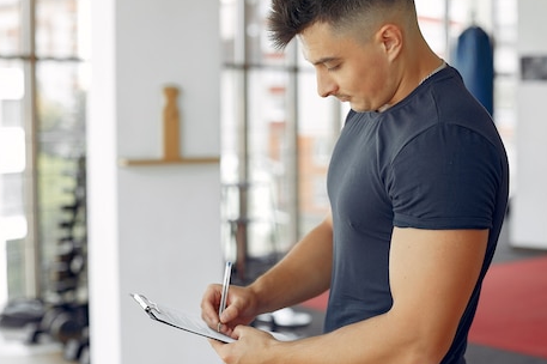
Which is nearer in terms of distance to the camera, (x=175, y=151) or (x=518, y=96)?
(x=175, y=151)

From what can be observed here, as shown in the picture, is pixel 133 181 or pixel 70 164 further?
pixel 70 164

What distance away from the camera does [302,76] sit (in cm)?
902

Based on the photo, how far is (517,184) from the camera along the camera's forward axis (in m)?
9.26

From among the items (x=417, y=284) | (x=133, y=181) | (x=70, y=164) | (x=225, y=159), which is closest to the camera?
(x=417, y=284)

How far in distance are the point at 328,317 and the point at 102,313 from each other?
2979mm

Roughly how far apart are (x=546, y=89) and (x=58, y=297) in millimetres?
5321

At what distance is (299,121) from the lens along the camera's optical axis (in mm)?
9063

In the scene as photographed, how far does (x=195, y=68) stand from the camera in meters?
4.30

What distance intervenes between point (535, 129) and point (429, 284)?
8229 mm

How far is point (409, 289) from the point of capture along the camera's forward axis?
4.27ft

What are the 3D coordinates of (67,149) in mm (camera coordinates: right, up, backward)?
(-1697, 271, -7137)

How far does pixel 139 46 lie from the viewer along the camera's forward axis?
4.15m

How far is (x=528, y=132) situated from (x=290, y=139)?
253 centimetres

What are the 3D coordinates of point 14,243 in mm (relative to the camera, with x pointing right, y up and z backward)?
(-2069, -493, -6929)

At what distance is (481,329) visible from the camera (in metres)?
5.92

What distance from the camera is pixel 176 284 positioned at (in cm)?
426

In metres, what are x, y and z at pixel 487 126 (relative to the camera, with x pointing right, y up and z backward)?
(0.34, 0.09, -1.38)

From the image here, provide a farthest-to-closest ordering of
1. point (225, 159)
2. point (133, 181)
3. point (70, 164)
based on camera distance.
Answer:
1. point (225, 159)
2. point (70, 164)
3. point (133, 181)

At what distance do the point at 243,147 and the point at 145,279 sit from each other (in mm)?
4389

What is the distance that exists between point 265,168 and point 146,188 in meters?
4.65

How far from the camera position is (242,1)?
8450 millimetres

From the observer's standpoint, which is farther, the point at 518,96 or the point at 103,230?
the point at 518,96
